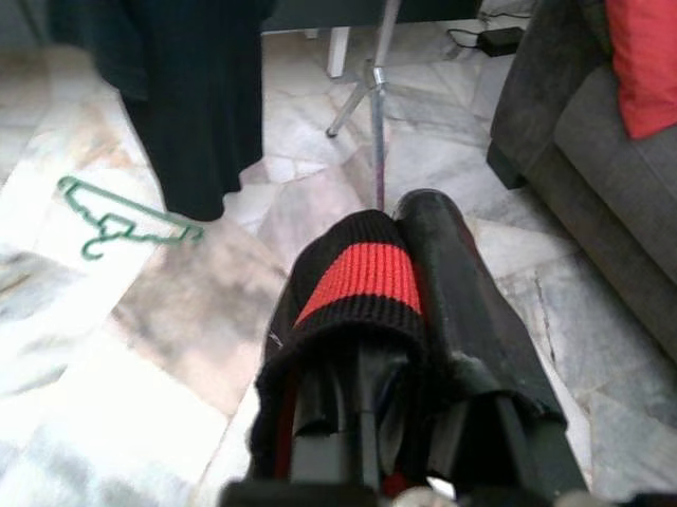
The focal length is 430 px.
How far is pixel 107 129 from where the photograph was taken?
109.4 cm

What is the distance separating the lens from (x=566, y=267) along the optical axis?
3.264 feet

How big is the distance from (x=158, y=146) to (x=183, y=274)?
0.919ft

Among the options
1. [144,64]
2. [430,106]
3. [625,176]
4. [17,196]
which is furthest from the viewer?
[430,106]

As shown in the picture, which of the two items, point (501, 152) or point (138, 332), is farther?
point (501, 152)

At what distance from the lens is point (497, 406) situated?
0.246 ft

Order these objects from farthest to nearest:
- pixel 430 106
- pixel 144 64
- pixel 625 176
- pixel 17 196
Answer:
pixel 430 106, pixel 17 196, pixel 625 176, pixel 144 64

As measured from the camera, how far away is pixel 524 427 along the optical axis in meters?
0.079

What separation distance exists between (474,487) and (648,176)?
832mm

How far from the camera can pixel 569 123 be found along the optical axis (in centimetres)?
85.0

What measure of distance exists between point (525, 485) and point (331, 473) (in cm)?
2.9

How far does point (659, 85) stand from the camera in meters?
0.658

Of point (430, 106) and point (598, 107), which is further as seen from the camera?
point (430, 106)

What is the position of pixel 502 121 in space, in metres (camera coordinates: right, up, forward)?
(0.405, 0.309, 1.047)

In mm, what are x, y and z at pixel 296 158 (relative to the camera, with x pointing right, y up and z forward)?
(-109, 230, 1110)

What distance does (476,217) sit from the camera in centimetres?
105.8

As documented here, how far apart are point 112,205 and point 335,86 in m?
0.735

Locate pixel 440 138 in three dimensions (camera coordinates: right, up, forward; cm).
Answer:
(29.2, 31.1, 122.1)

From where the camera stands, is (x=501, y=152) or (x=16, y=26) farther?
(x=501, y=152)

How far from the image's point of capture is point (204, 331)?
0.814 metres

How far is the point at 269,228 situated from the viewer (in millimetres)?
970

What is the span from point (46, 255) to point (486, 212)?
3.265 ft
